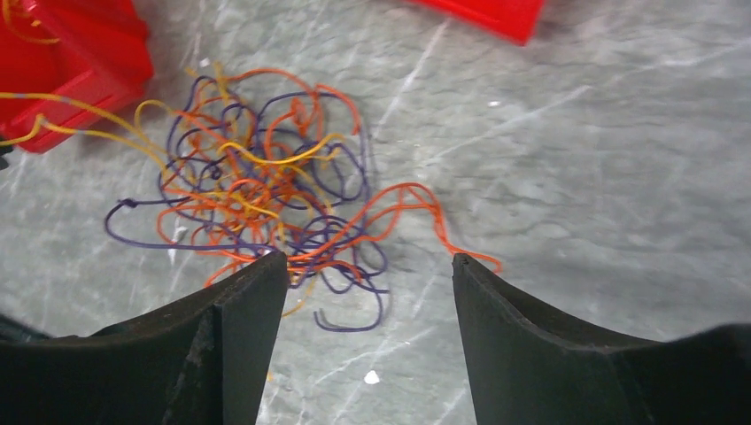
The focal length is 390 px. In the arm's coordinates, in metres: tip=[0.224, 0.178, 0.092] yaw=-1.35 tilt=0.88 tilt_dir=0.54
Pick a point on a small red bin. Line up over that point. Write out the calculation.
Small red bin: at (92, 68)
Spot straight below the gripper: (423, 236)
Offset right in the image ~ -0.200 m
Offset up in the image ~ 0.103 m
Image right, in the arm's axes = (cos(yaw), sin(yaw)) = (cos(-1.35), sin(-1.35)) = (0.219, -0.976)
Image up, in the arm's axes = (-sin(yaw), cos(yaw)) = (0.976, 0.219)
Move = offset right * image right + offset up * image up = -0.200 * (0.219, -0.976) + 0.103 * (0.976, 0.219) = (0.057, 0.218) m
New position = tip + move = (0.224, 0.178) + (0.057, 0.218) = (0.281, 0.396) m
Length of the move = sqrt(0.057**2 + 0.218**2) = 0.225 m
Lined up before moving (within 0.02 m)? 0.225 >= 0.02, so no
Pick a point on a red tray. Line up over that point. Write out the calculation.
Red tray: at (520, 18)
Spot straight below the gripper: (423, 236)
Offset right in the image ~ 0.054 m
Offset up in the image ~ 0.103 m
Image right, in the arm's axes = (cos(yaw), sin(yaw)) = (cos(-1.35), sin(-1.35)) = (0.219, -0.976)
Image up, in the arm's axes = (-sin(yaw), cos(yaw)) = (0.976, 0.219)
Move = offset right * image right + offset up * image up = 0.054 * (0.219, -0.976) + 0.103 * (0.976, 0.219) = (0.112, -0.030) m
New position = tip + move = (0.224, 0.178) + (0.112, -0.030) = (0.336, 0.148) m
Length of the move = sqrt(0.112**2 + (-0.030)**2) = 0.116 m
Lined up before moving (within 0.02 m)? 0.116 >= 0.02, so no
